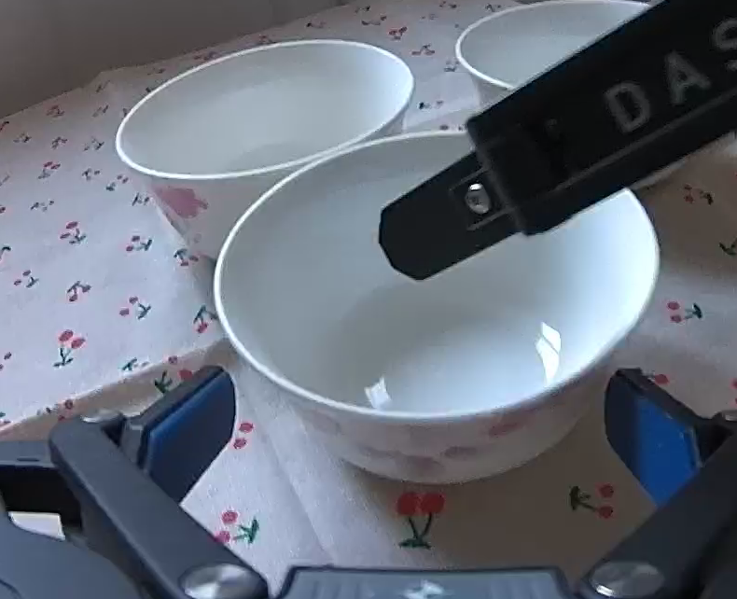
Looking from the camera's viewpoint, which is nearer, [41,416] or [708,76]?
[708,76]

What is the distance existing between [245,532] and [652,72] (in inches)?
5.85

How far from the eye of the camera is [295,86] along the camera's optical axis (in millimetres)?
287

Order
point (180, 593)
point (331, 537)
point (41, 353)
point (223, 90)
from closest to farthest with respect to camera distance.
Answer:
point (180, 593) < point (331, 537) < point (41, 353) < point (223, 90)

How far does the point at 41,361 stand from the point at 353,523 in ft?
0.442

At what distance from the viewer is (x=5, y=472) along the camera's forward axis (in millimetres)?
90

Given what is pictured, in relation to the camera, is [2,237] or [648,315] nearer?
[648,315]

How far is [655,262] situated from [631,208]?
0.91 inches

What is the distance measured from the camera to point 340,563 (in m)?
0.164

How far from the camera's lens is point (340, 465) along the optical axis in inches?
7.38

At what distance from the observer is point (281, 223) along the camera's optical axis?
19.4 centimetres

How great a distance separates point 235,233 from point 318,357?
0.042m

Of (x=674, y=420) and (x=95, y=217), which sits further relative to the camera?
(x=95, y=217)

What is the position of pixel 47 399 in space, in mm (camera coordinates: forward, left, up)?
(220, 111, -37)

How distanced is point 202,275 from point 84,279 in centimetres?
5.7

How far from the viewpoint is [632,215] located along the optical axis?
16.5 centimetres

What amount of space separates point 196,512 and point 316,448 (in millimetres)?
39

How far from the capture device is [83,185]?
32.7cm

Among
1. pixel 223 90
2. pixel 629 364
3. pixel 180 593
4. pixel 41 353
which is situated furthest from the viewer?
pixel 223 90

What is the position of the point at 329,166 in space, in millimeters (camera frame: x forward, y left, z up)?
(202, 12, 39)

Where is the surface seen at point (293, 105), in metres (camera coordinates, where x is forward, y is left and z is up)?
(0.289, 0.033, 0.082)

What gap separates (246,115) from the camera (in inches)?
11.30

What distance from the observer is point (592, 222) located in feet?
0.594
